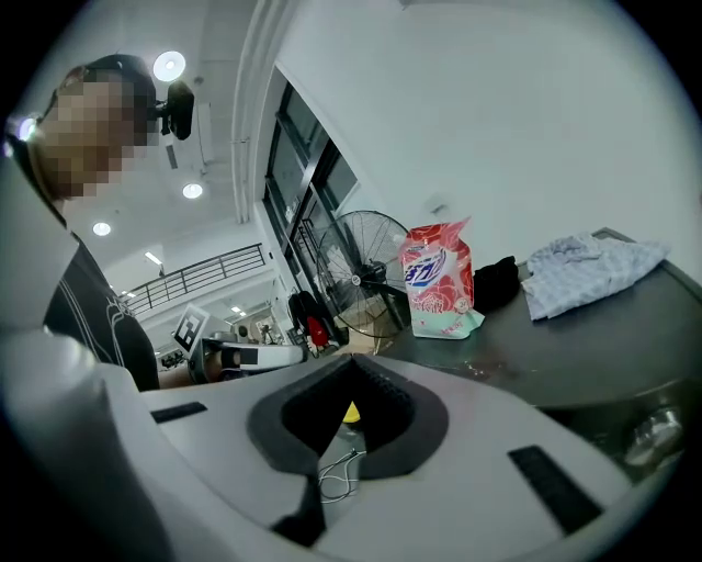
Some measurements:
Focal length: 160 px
Operator: Need depth of the pouch @ [440, 281] from the camera. (in m)
Robot: approximately 0.30 metres
Operator: Tell me how far into the scene the surface at [400, 163] sits, measured from the camera. (in m)
Robot: approximately 0.87 metres
Operator: distance camera the surface at [346, 211]
(in m)
Robot: approximately 1.99 metres
Operator: distance from camera to the surface at [274, 137]? (in m)
Robot: approximately 2.79 metres
Operator: Work out whether the surface at [219, 246] or the surface at [253, 183] is the more distant one.
Robot: the surface at [219, 246]
Operator: How much farther than the surface at [338, 332] is the surface at [267, 247] from the camera? (in m)
Robot: approximately 1.32 metres
